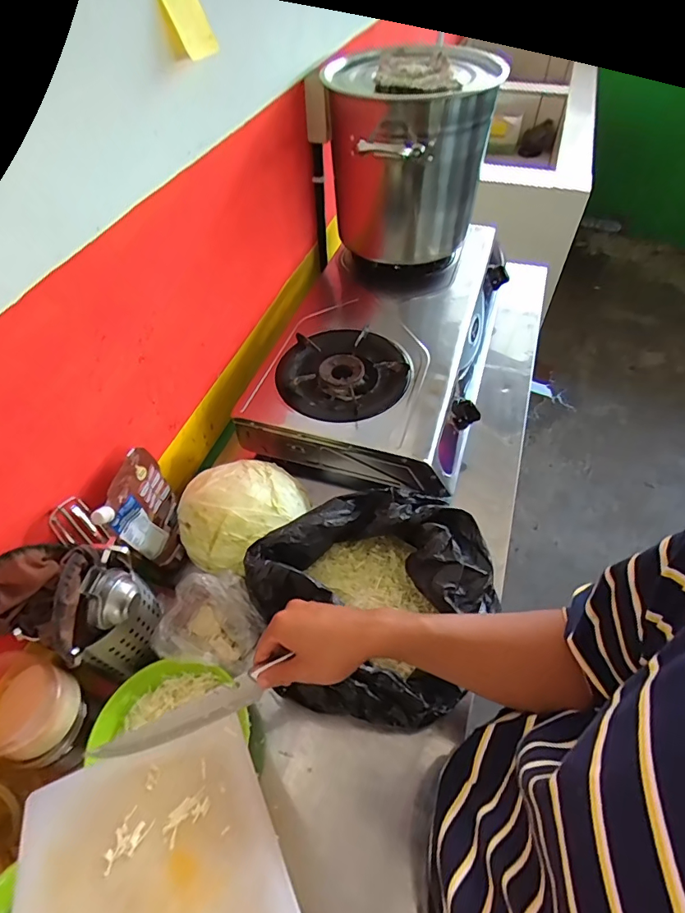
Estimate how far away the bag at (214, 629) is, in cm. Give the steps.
Opposite edges: (165, 610), (261, 634)
Real size ≈ 12.5 cm
Size in pixels = √((261 − 165)² + (634 − 610)²) = 99 px
Focal length ≈ 470 px
Distance from the camera = focal length × real size / size in pixels = 470 × 12.5 / 99 = 59.3 cm
